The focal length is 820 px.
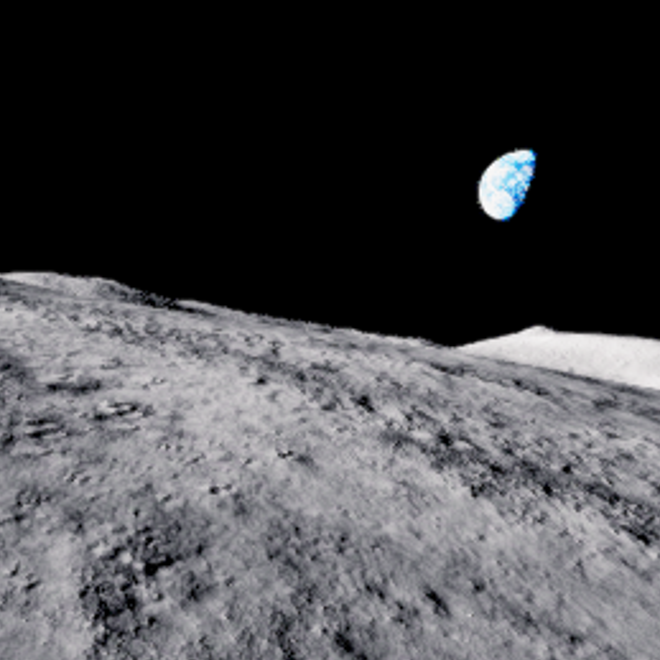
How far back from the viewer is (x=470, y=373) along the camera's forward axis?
5767 cm

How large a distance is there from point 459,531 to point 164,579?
772cm

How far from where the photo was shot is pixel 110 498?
15.5 m

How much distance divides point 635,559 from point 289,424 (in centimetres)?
1083

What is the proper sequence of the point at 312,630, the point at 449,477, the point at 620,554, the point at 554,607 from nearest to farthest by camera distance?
the point at 312,630 < the point at 554,607 < the point at 620,554 < the point at 449,477

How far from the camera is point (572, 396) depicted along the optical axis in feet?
178

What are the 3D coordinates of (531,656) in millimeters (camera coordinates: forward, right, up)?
(12777, 2820, -4787)

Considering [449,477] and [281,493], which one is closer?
[281,493]

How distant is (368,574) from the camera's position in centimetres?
1454

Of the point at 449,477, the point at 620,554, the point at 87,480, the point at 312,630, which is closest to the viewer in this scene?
the point at 312,630

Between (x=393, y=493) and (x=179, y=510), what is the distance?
6256 millimetres

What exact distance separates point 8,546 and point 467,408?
2735 cm

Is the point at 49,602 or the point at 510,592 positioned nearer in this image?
the point at 49,602

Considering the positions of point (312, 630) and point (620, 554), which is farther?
point (620, 554)

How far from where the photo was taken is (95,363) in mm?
32572

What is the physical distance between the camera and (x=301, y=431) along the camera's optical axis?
25229mm

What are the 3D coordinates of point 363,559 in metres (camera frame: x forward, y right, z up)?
(15.22, 0.49, -4.17)

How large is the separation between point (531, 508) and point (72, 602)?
43.2 feet

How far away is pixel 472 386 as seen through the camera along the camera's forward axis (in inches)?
1918

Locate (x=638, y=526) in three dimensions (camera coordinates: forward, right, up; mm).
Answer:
(21525, 7238, -4768)

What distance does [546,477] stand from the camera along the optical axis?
25219 mm

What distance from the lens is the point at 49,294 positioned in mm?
72968

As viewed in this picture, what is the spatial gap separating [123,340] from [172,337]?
18.2 ft
